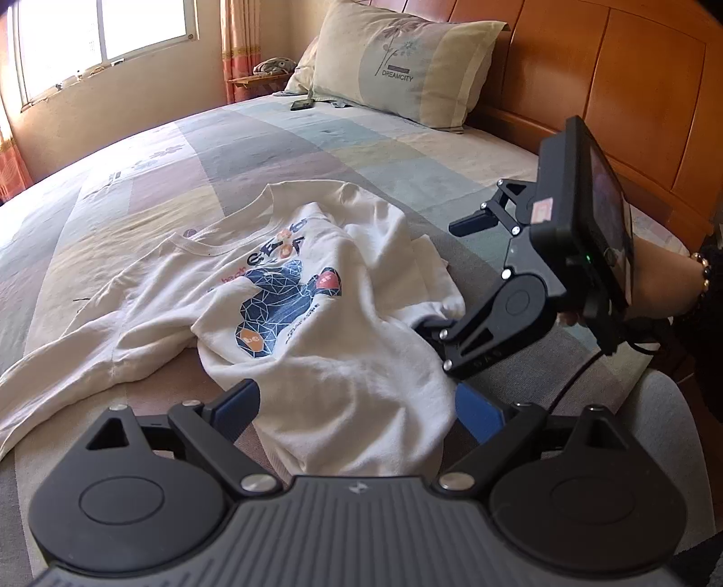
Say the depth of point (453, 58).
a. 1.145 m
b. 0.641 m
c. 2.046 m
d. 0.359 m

b

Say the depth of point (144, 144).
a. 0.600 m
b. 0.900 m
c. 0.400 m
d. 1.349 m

b

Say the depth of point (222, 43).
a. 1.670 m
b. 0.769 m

a

